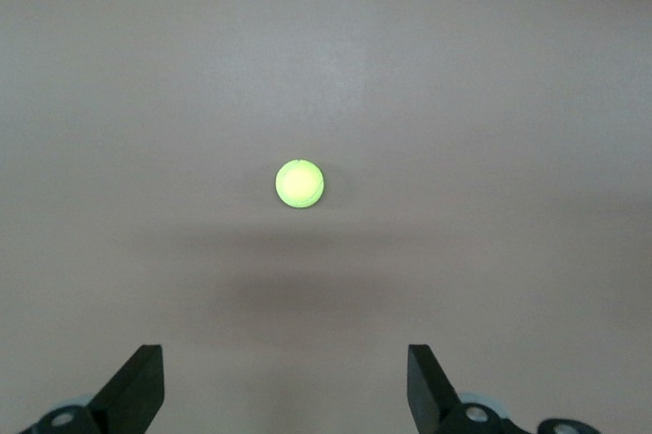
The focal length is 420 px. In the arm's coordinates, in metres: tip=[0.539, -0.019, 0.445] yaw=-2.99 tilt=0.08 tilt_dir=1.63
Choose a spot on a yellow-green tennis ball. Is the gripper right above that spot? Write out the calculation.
Yellow-green tennis ball: pixel (299, 179)
Spot straight below the gripper: (307, 191)
Gap right in the image ≈ -0.010 m
Gap up in the image ≈ 0.017 m
Image right, in the arm's axes = (cos(yaw), sin(yaw)) = (cos(-2.99), sin(-2.99)) = (-0.989, -0.151)
Image up, in the arm's axes = (-sin(yaw), cos(yaw)) = (0.151, -0.989)
Move = gap right × image right + gap up × image up = -0.010 × (-0.989, -0.151) + 0.017 × (0.151, -0.989) = (0.012, -0.015) m
Target = tip + move = (0.539, -0.019) + (0.012, -0.015) = (0.551, -0.034) m
Length of the move = √(0.012² + (-0.015)²) = 0.019 m
Lined up (within 0.02 m)? 0.019 < 0.02, so yes
